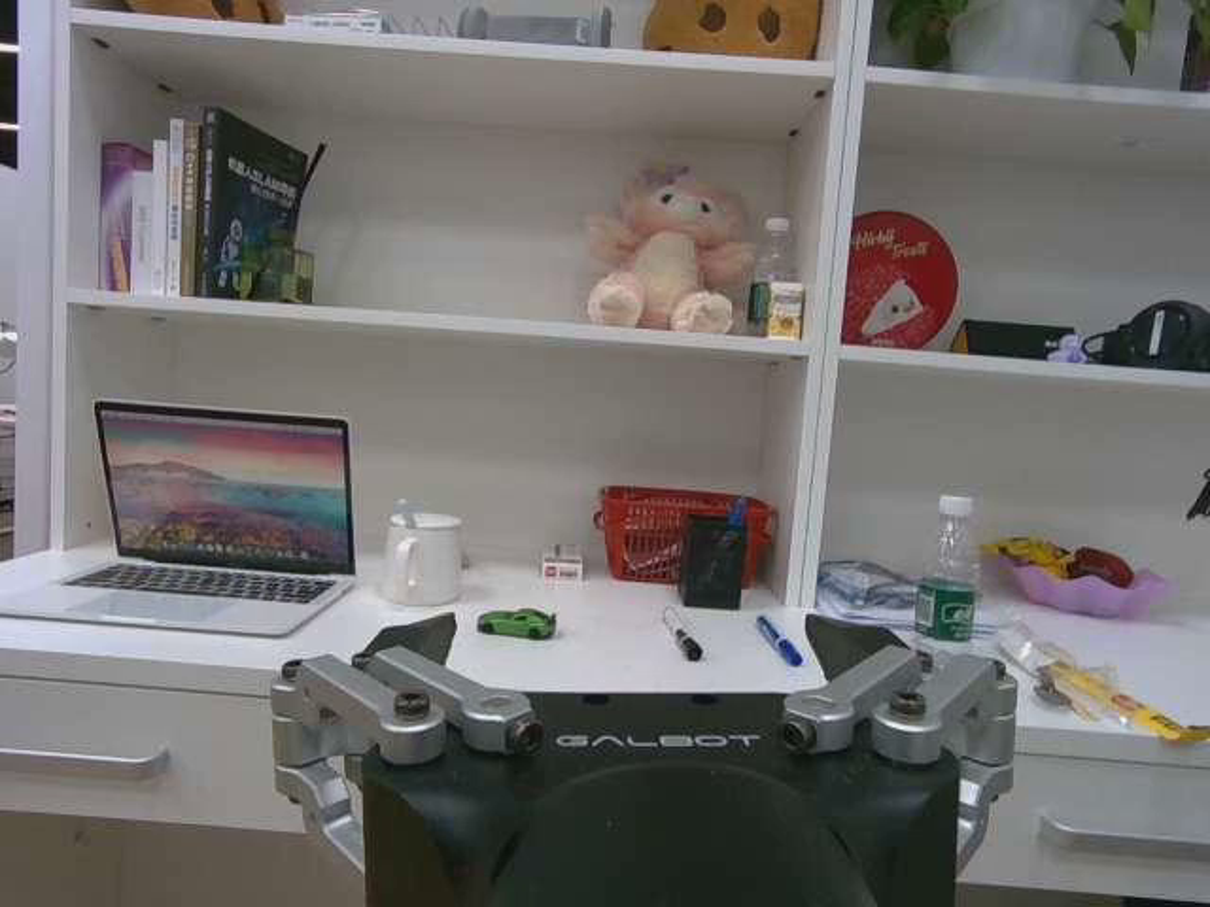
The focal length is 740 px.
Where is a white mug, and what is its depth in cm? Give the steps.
Position in the image: (422, 560)
Opposite edges: (419, 605), (427, 512)
Size in pixels = √((427 - 419)² + (605 - 512)²) = 93 px
Physical size ≈ 10.7 cm
Distance = focal length · physical size / size in pixels = 740 · 10.7 / 93 = 85.1 cm
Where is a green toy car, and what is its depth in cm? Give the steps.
Position in the image: (517, 624)
Opposite edges: (477, 624), (554, 624)
Size in pixels = 554 - 477 = 77 px
Physical size ≈ 8.2 cm
Distance = focal length · physical size / size in pixels = 740 · 8.2 / 77 = 78.8 cm
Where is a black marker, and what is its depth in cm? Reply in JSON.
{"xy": [681, 635], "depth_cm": 77.4}
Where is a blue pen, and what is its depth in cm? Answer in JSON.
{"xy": [779, 641], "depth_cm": 78.8}
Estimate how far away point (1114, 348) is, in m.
1.041
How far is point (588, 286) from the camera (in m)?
1.165
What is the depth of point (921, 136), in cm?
106.1
